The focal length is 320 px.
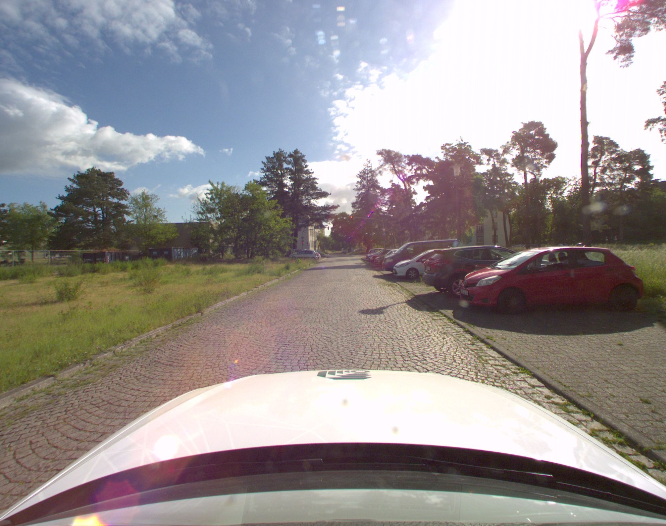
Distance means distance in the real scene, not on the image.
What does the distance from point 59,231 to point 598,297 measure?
276 ft

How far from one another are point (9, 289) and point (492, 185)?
263ft

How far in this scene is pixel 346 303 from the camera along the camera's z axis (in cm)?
884

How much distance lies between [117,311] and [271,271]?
11530 mm

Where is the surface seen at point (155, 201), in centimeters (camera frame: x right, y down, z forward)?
(-3715, -1276, 6757)

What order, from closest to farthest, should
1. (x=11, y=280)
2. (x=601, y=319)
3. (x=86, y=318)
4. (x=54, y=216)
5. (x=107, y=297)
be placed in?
1. (x=601, y=319)
2. (x=86, y=318)
3. (x=107, y=297)
4. (x=11, y=280)
5. (x=54, y=216)

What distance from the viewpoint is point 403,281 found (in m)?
14.9

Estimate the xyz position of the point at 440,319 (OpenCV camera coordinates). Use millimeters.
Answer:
(2375, 1216, 7065)

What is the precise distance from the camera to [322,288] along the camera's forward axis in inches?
490

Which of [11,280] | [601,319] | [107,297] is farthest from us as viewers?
[11,280]

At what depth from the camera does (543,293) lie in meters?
7.27

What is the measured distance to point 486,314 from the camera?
7341mm

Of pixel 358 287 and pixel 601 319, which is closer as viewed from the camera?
pixel 601 319

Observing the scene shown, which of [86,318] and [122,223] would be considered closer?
[86,318]

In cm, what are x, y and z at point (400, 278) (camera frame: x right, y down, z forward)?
(344, 79, 1638)

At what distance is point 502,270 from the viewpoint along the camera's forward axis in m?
7.47

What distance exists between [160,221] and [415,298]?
7093cm

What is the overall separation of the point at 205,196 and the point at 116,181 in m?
45.6

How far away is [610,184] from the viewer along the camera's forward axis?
57.3m

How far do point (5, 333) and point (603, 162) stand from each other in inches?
3230

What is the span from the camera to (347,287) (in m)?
12.5

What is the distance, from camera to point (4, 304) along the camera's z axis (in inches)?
407

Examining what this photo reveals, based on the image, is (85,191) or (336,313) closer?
(336,313)
